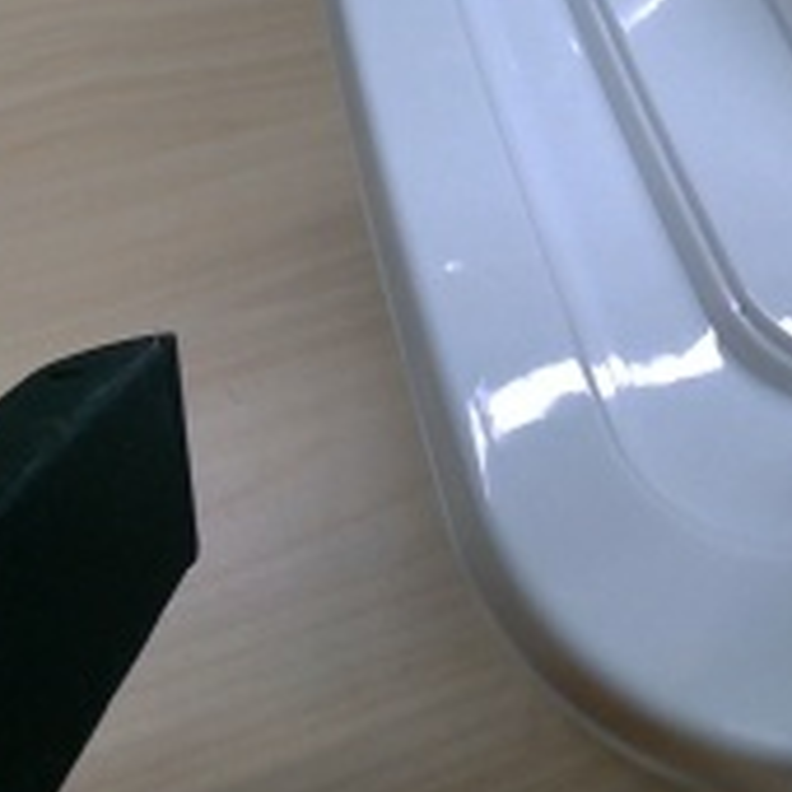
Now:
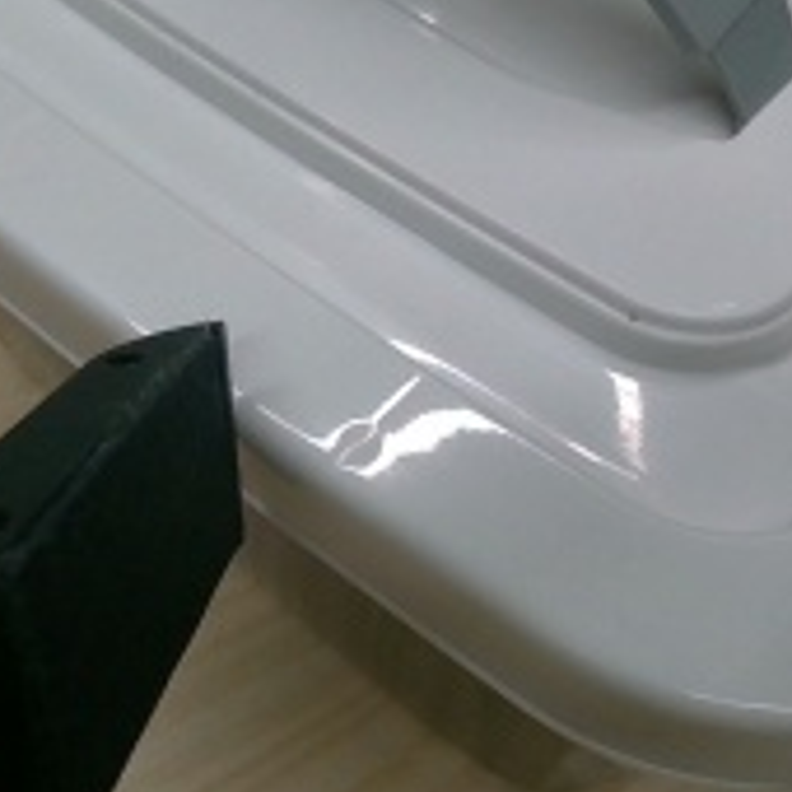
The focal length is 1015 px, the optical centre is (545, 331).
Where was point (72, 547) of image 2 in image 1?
on the gripper
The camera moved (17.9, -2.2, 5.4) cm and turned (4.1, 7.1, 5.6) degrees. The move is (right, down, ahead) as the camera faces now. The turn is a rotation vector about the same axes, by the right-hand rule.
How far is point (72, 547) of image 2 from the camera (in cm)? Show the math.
In image 1: it moves with the camera, so can't triangulate
Estimated depth ≈ 6.7 cm
